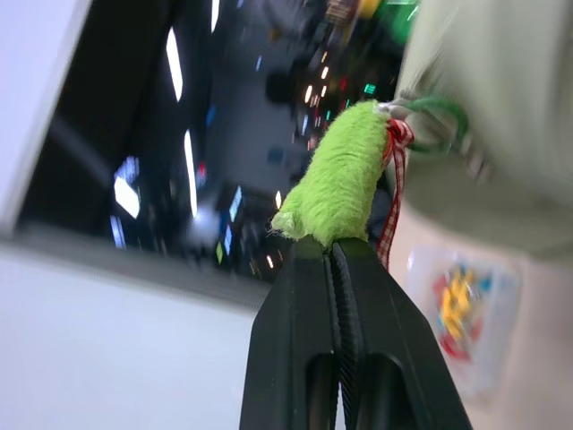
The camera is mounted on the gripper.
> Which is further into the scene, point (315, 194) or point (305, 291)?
Point (315, 194) is farther.
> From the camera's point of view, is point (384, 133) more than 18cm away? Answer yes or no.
no
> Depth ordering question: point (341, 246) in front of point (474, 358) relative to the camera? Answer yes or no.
yes
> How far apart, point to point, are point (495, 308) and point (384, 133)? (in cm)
The distance is about 23.8cm.
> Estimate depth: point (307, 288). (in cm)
6.9cm, roughly.
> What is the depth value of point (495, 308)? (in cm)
About 27.6cm from the camera.
